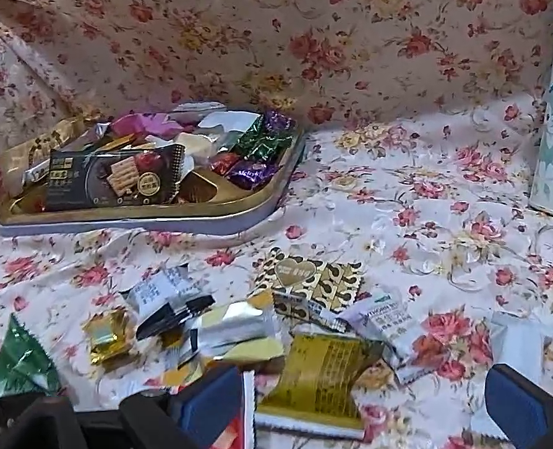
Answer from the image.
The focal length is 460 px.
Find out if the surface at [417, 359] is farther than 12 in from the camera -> No
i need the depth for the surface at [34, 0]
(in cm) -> ~43.8 cm
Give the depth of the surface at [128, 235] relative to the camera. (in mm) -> ~355 mm
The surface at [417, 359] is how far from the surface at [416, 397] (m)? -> ~0.021 m
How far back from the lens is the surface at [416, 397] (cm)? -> ~21.6 cm
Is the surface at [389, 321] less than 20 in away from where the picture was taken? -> Yes
